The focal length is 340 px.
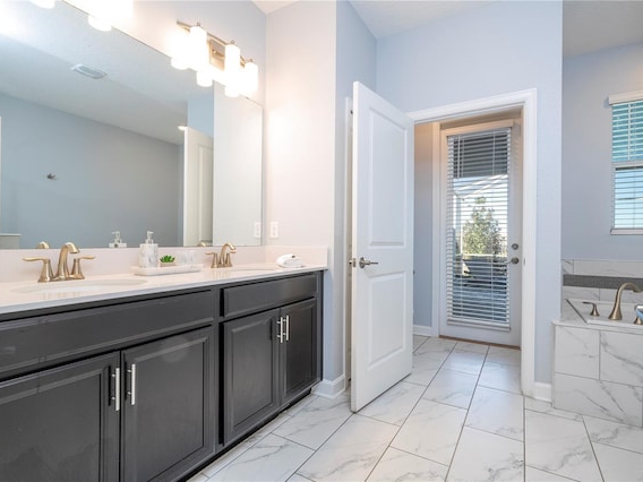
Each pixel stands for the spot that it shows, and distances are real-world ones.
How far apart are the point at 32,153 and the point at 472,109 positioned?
99.3 inches

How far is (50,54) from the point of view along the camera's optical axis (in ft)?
5.01

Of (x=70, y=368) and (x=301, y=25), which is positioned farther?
(x=301, y=25)

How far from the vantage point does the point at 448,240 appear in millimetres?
3491

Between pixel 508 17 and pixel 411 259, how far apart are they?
1777mm

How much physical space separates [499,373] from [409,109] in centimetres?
215

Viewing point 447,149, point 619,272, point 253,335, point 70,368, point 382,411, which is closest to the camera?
point 70,368

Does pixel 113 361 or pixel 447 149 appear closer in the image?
pixel 113 361

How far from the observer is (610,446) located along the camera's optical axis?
1.70m

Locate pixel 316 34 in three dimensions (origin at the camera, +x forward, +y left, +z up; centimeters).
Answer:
(232, 3, 139)

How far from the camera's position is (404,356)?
253 centimetres

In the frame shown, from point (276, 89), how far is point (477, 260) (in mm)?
2424

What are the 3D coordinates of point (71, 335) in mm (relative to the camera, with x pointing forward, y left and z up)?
(1078, 770, -292)

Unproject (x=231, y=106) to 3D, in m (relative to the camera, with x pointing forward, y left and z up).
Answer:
(2.31, 0.60, 0.90)

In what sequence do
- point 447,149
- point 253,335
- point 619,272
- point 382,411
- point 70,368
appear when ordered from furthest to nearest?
point 447,149 → point 619,272 → point 382,411 → point 253,335 → point 70,368

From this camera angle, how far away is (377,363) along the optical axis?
2237 mm

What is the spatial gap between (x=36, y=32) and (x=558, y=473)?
2971 millimetres

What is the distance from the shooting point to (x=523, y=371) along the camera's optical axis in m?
2.25

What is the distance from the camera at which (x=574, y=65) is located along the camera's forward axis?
3028mm

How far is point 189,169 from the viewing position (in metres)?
2.07

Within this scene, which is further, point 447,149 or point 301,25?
point 447,149

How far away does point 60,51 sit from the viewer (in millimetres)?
1555

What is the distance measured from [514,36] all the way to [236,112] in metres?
1.94
